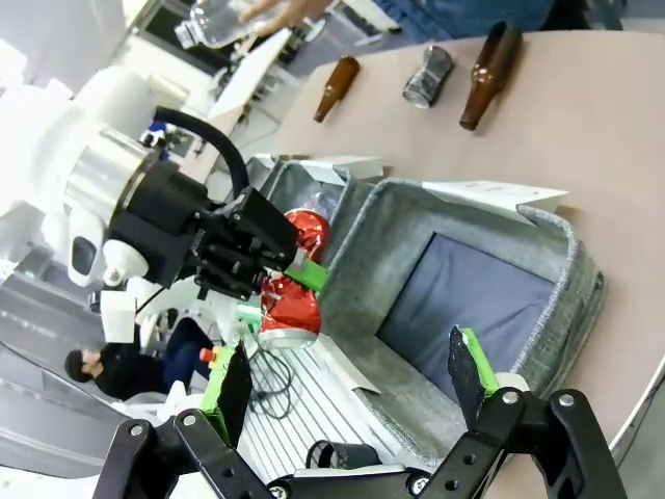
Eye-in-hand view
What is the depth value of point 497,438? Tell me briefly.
The camera is separated from point 497,438 by 8.0 cm.
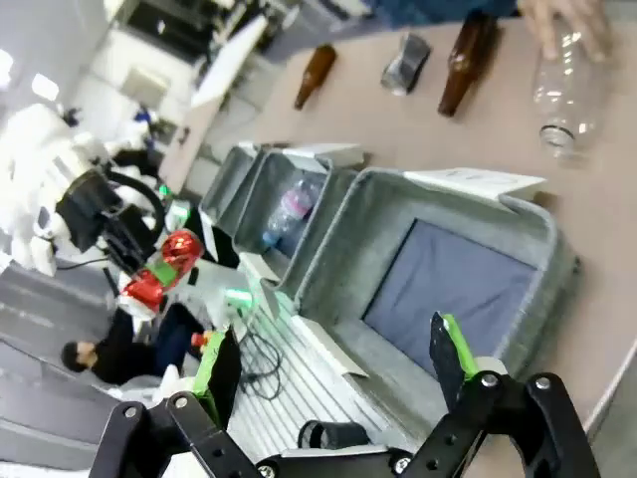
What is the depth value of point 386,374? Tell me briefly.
The camera is separated from point 386,374 by 40.2 cm.
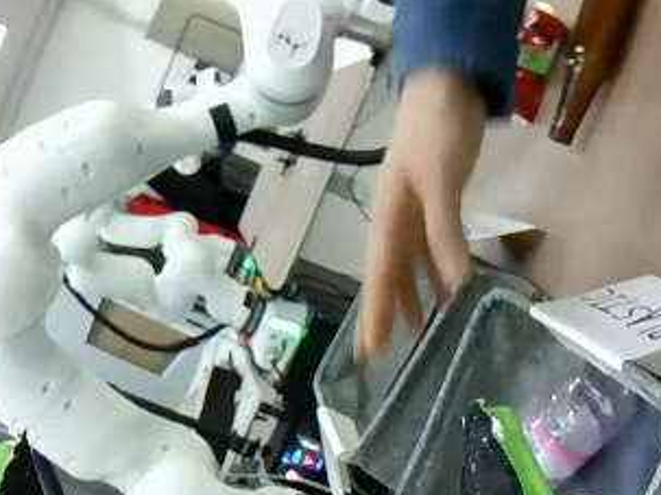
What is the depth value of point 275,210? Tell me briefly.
The camera is separated from point 275,210 by 240.1 cm.
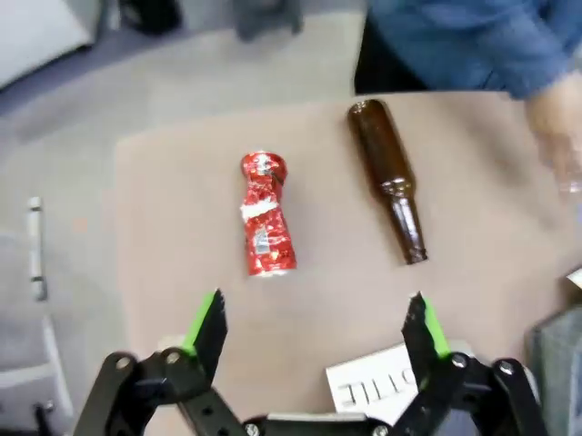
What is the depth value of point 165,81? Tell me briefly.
The camera is separated from point 165,81 by 135.8 cm.
